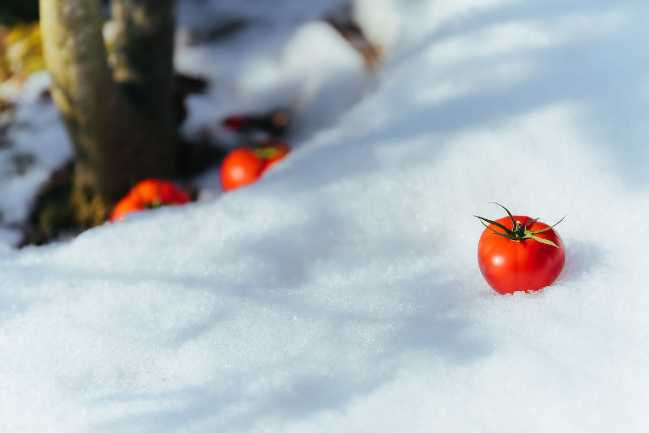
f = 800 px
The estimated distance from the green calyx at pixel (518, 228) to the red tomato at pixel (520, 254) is 3 centimetres.
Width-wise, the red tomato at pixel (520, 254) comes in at 7 centimetres.
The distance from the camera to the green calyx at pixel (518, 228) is 65 centimetres.
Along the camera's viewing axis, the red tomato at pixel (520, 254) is 63 centimetres out.
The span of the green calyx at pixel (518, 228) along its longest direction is 7 centimetres.
